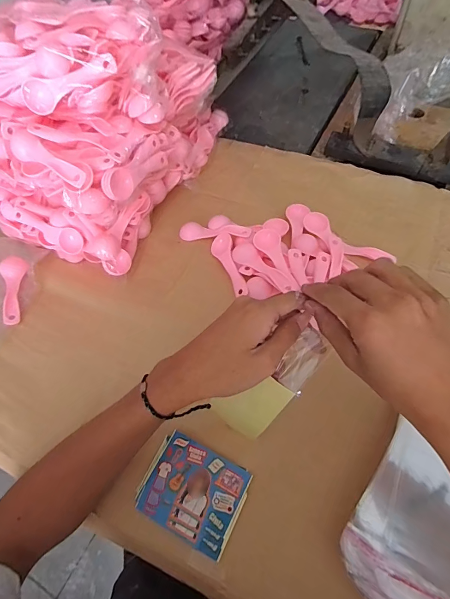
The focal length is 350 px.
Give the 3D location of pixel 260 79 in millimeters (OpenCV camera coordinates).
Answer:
(78, -483, 775)

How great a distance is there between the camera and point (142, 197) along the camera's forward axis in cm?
50.0

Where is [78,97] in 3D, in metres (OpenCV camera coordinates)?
(-0.174, -0.240, 0.418)

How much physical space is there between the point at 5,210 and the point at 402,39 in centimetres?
76.1

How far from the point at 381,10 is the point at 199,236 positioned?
34.26 inches

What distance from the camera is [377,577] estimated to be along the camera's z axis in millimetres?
277

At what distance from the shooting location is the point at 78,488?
0.303 meters

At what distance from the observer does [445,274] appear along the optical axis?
45.5 centimetres

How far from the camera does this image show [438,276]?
45.3cm

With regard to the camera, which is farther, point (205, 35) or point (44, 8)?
point (205, 35)

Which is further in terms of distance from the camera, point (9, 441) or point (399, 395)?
point (9, 441)

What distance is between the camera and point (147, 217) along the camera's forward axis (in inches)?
20.67

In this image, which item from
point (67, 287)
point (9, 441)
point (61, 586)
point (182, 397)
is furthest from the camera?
point (61, 586)

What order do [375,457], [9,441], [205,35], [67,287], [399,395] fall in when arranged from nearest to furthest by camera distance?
[399,395]
[375,457]
[9,441]
[67,287]
[205,35]

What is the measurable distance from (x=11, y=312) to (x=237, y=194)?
0.383 m

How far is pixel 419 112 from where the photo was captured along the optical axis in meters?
0.670

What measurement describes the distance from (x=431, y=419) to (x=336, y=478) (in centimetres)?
15.3

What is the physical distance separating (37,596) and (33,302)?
1020 millimetres

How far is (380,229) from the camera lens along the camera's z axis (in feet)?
1.703

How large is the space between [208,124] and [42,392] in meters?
0.524

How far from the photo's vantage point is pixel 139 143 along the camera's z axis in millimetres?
449

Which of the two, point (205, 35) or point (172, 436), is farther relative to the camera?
point (205, 35)

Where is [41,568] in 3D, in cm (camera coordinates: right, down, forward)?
(-53.5, 78.6, 100.3)
